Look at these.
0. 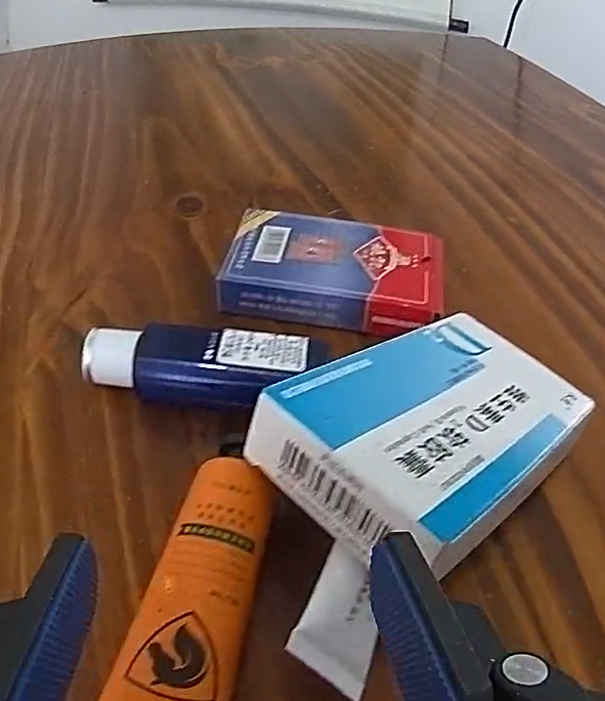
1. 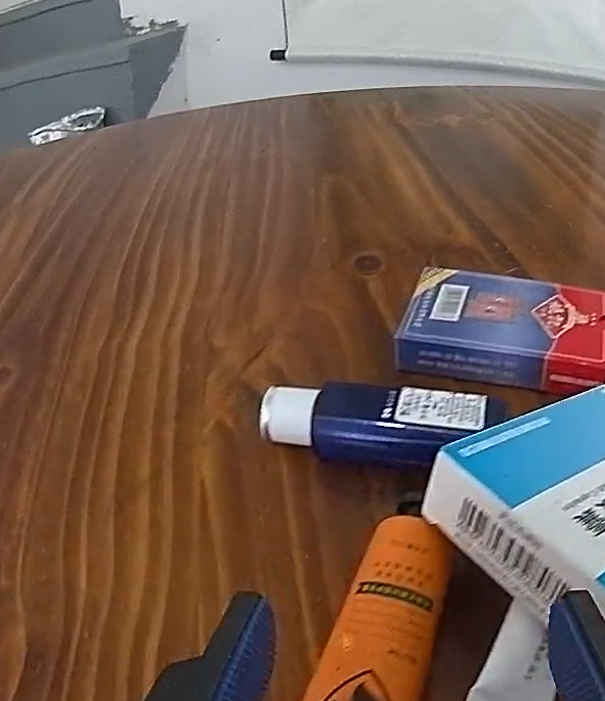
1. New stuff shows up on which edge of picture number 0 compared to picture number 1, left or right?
right
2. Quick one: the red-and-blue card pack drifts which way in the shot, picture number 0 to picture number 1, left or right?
right
